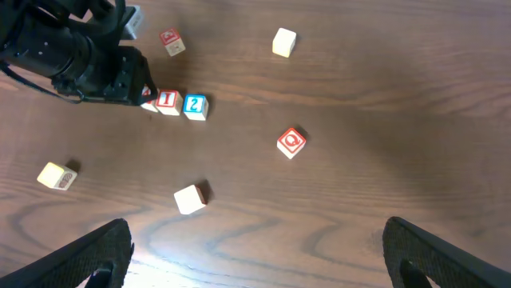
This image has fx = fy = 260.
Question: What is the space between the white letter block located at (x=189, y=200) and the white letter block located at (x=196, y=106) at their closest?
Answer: About 106 millimetres

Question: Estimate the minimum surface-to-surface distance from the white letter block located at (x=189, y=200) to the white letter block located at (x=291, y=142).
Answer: About 127 millimetres

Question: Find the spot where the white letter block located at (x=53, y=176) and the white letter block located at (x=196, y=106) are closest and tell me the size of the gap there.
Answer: About 192 millimetres

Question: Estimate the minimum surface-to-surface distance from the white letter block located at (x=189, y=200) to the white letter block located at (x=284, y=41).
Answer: About 257 millimetres

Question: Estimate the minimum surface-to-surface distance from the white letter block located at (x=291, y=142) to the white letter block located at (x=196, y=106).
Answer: About 119 millimetres

